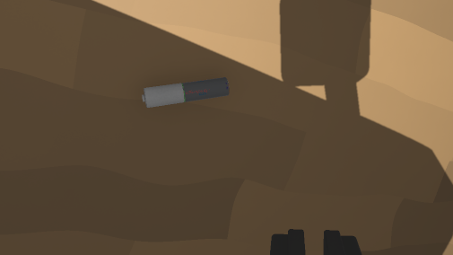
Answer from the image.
<question>How should the jaws travel relative to themselves to get to the battery? [cm]</question>
<answer>6.4 cm to the left, 5.2 cm up, 5.7 cm forward</answer>
<question>Distance of the surface at <24, 210> from the gripper fingertips? [cm]</question>
<answer>around 15.0 cm</answer>
<question>Which way should you move, and how far in each direction, so you point directly at the surface at <28, 102>? [cm]</question>
<answer>13.5 cm to the left, 4.9 cm up</answer>
<question>What's the forward offset of the surface at <28, 102> from the fingertips along the tool axis? [cm]</question>
<answer>around 3.7 cm</answer>
